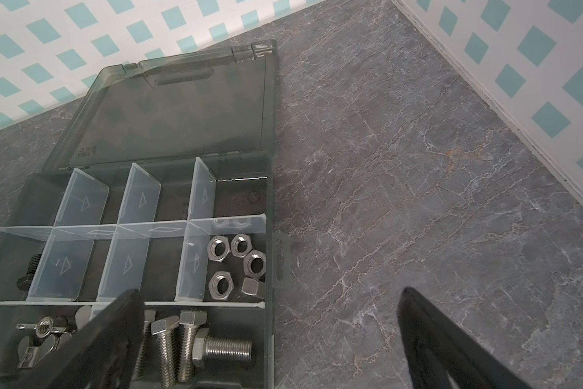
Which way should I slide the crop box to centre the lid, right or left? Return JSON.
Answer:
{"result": "left"}
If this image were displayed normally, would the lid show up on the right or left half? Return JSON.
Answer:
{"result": "left"}
